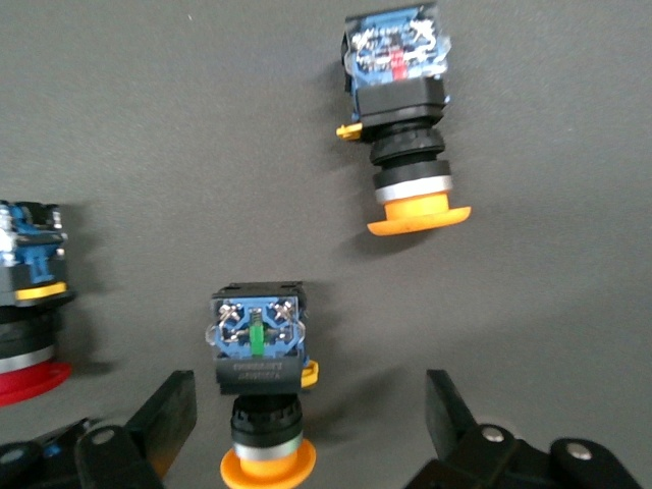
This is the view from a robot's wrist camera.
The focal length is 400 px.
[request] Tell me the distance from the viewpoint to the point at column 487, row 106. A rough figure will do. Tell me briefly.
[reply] Its depth is about 163 mm.
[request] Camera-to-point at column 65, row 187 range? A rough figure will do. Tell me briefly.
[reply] I'd estimate 166 mm.
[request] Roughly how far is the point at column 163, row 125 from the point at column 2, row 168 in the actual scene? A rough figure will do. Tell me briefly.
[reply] It's about 71 mm.
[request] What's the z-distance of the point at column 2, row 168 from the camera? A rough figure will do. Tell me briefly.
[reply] That's 165 mm.
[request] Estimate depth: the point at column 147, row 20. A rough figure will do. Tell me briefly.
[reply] Around 159 mm.
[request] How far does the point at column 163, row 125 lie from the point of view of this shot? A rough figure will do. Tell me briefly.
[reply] Maybe 164 mm.
